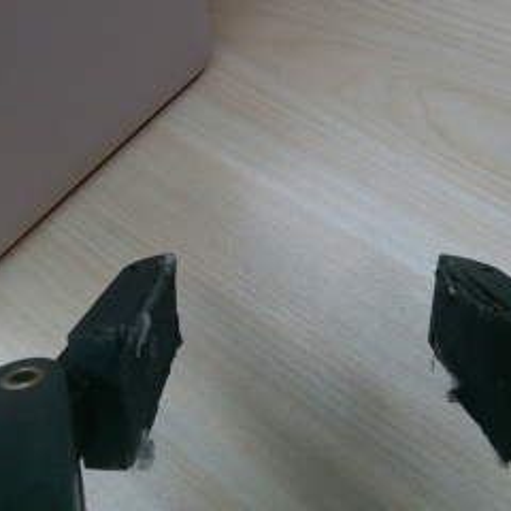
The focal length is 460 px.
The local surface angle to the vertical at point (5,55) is 1°.
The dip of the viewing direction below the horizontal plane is 61°.
